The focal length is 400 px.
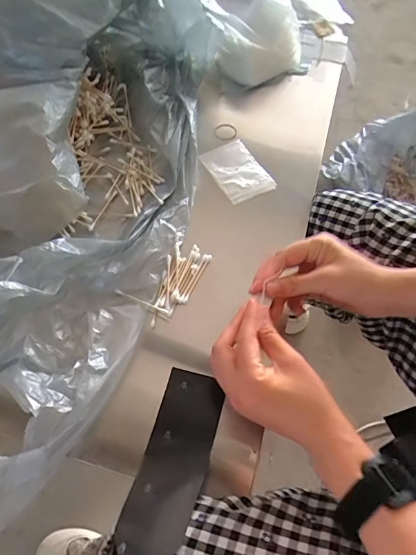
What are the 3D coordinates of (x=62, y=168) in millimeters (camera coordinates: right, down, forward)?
(-171, -127, 475)

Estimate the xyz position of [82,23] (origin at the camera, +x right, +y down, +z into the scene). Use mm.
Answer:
(-160, -323, 520)

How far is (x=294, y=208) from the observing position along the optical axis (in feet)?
1.857

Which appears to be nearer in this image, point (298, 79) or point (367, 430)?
point (298, 79)

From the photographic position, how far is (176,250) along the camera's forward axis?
493 millimetres

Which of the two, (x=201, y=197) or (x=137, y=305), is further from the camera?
(x=201, y=197)

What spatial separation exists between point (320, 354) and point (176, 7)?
75.2cm

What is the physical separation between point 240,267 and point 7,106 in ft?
1.148

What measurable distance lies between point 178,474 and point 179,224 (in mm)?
291

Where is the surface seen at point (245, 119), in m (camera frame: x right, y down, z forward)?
(0.068, -0.286, 0.738)

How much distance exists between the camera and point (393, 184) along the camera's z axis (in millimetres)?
1197

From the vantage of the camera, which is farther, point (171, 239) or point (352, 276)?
point (171, 239)

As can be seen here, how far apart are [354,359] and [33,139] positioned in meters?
0.799

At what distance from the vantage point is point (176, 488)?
0.357 meters

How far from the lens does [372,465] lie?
0.985 ft

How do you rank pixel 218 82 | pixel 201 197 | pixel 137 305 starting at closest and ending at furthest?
1. pixel 137 305
2. pixel 201 197
3. pixel 218 82

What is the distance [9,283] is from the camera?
15.73 inches

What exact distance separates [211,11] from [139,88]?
0.204m

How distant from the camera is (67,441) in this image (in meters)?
0.370

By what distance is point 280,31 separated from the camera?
68.9cm

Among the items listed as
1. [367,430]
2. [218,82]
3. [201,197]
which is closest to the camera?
[201,197]

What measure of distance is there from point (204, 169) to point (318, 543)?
45.5 centimetres

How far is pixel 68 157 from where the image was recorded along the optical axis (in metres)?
0.488
